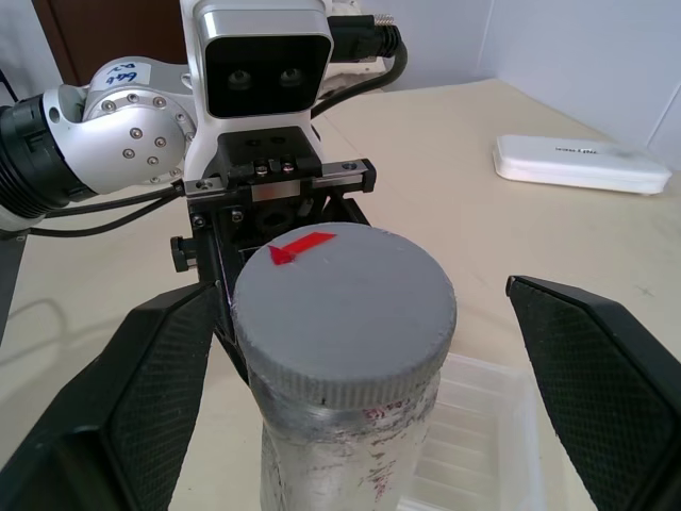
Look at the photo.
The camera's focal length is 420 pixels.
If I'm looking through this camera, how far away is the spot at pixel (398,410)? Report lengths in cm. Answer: 8.3 centimetres
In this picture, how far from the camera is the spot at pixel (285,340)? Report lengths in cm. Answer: 8.1 centimetres
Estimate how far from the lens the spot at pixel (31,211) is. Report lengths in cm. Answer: 22.7 centimetres
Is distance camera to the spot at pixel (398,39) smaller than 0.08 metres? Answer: Nope
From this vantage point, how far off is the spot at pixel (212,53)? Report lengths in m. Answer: 0.127 metres
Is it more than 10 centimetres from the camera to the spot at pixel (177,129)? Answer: Yep
